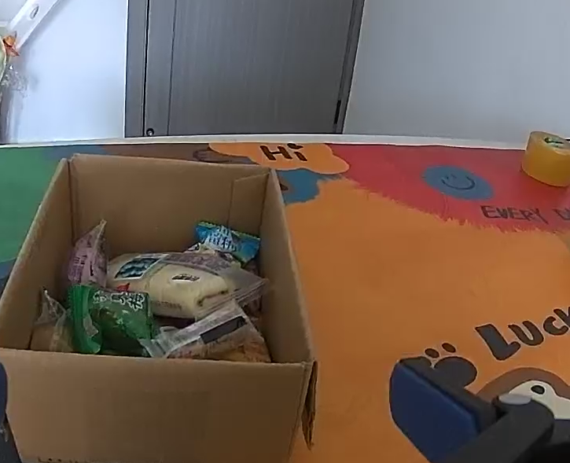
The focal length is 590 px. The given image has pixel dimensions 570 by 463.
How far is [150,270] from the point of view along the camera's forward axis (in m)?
0.371

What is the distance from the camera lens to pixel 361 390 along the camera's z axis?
389mm

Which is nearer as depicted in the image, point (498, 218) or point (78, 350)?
point (78, 350)

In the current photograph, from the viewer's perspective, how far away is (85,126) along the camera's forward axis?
2.033 m

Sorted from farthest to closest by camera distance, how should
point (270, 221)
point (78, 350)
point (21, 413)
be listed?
point (270, 221)
point (78, 350)
point (21, 413)

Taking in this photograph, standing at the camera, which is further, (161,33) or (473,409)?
(161,33)

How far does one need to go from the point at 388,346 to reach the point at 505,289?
0.158 metres

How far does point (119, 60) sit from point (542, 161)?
1.598 metres

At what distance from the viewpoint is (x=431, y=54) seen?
5.594 feet

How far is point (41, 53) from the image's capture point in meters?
1.835

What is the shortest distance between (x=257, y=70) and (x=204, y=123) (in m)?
0.286

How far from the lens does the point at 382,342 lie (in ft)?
1.431

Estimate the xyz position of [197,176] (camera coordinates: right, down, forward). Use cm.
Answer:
(-6.3, -4.0, 41.8)

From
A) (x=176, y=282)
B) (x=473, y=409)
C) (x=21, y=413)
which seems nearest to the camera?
(x=473, y=409)

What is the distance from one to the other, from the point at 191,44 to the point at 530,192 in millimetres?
1568

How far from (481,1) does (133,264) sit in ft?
4.564

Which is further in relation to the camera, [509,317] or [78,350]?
[509,317]

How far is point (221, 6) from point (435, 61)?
79.0cm

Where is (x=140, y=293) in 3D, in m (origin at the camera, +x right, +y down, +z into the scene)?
(-0.083, 0.036, 0.328)

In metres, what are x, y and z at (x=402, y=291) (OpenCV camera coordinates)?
(0.102, 0.051, 0.495)

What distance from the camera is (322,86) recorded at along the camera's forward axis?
226.0cm

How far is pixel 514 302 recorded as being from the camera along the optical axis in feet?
1.652

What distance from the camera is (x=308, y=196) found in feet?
2.030
